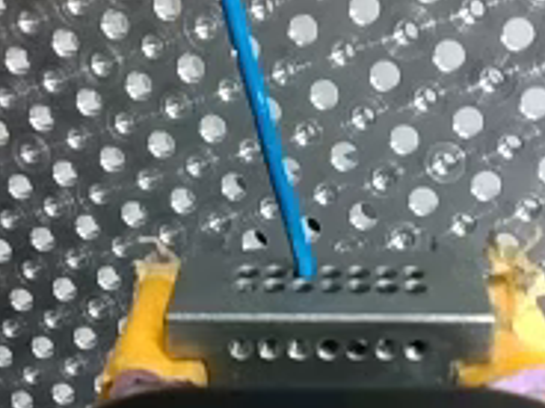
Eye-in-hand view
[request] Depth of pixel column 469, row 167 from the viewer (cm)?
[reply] approx. 26.6 cm
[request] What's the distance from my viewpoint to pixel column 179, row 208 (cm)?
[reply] approx. 30.7 cm
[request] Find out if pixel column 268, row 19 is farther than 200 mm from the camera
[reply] yes
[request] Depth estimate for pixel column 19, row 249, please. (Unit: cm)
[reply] approx. 33.5 cm
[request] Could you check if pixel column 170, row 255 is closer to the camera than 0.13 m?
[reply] no
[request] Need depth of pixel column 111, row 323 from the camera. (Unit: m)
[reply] approx. 0.332 m
